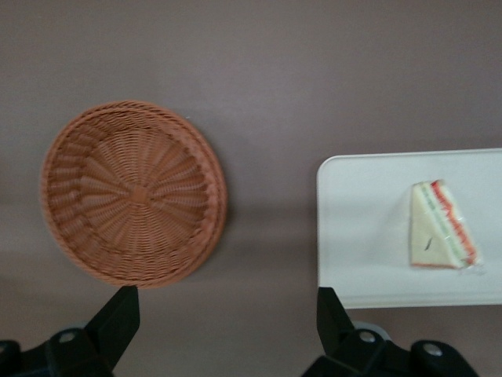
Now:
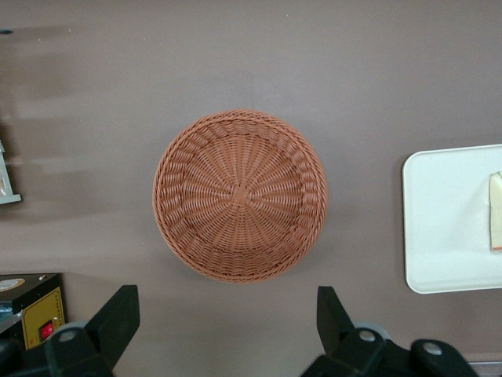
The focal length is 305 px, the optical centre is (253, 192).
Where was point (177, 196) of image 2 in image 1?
[73, 192]
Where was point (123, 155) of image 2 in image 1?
[19, 144]
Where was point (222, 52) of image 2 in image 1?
[125, 36]
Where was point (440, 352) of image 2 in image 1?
on the gripper
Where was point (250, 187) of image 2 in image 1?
[151, 185]
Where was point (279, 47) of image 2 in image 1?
[187, 34]
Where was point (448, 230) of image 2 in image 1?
[365, 242]
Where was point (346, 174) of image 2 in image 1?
[257, 177]
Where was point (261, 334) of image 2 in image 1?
[166, 343]
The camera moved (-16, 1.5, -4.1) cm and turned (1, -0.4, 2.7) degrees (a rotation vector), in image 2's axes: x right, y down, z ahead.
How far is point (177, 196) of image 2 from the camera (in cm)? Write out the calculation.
Match in image 1: (73, 192)
Lens distortion: small
Corrected for the turn = (73, 192) rotated by (-1, 0.4, -2.7) degrees = (76, 206)
Disparity in x = 76 − 177 = -101 px
Pixels from centre = 76 − 253 = -177 px
Depth = (focal length × move right − pixels from centre × move ahead) / disparity = (305 × (-16) − (-177) × (-4.1)) / (-101) = (-4880 − 725.7) / (-101) = -5605.7 / (-101) = 55.5 cm
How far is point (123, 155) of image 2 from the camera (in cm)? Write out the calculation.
Match in image 1: (19, 144)
Lens distortion: small
Corrected for the turn = (19, 144) rotated by (-1, 0.4, -2.7) degrees = (21, 161)
Disparity in x = 21 − 123 = -102 px
Pixels from centre = 21 − 253 = -232 px
Depth = (focal length × move right − pixels from centre × move ahead) / disparity = (305 × (-16) − (-232) × (-4.1)) / (-102) = (-4880 − 951.2) / (-102) = -5831.2 / (-102) = 57.2 cm
